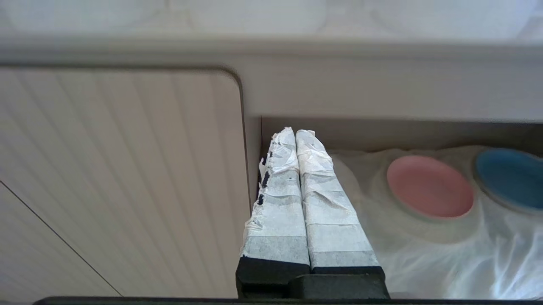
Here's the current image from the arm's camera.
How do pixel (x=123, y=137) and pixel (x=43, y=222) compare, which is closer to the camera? Pixel (x=123, y=137)
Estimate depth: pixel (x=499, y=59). Approximately 289 millimetres
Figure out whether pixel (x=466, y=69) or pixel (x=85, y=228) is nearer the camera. Pixel (x=466, y=69)
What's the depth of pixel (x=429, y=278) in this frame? Approximately 632 millimetres
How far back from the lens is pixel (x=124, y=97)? Approximately 330 millimetres
